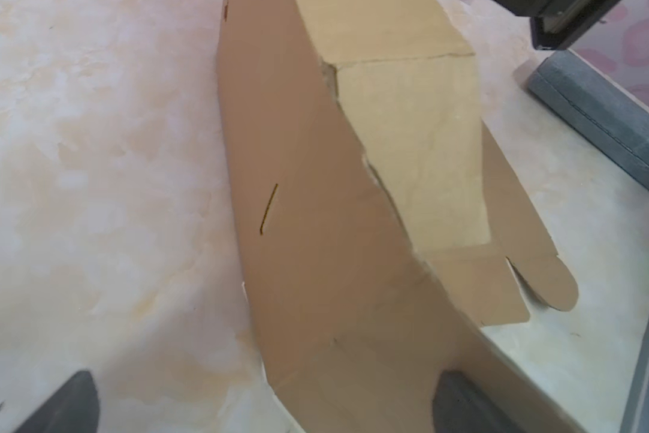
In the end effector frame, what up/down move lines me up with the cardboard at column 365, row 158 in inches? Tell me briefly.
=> The cardboard at column 365, row 158 is 1.7 in up.
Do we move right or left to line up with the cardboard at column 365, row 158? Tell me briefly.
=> Looks like right.
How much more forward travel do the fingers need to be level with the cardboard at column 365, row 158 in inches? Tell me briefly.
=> 1.1 in or so.
